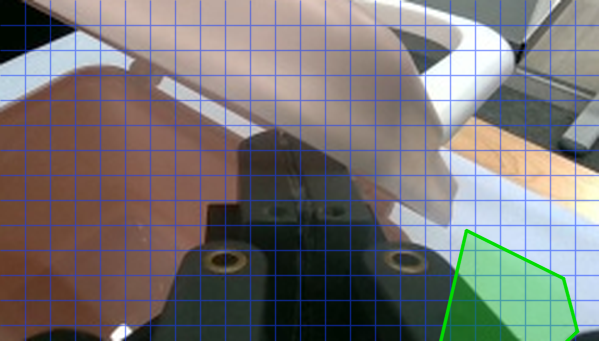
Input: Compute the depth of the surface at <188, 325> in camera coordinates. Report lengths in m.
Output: 0.059
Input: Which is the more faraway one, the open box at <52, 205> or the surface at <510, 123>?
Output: surface at <510, 123>
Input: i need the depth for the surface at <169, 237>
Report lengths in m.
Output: 0.362
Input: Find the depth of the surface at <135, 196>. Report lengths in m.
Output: 0.364
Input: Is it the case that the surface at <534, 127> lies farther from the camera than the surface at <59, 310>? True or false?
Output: true
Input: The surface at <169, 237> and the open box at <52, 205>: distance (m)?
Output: 0.081
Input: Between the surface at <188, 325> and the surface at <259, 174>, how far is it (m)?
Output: 0.041
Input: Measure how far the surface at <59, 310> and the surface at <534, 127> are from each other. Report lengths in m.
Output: 1.436
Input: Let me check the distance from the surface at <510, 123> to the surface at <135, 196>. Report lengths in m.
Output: 1.346
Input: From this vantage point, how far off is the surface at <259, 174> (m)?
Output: 0.096
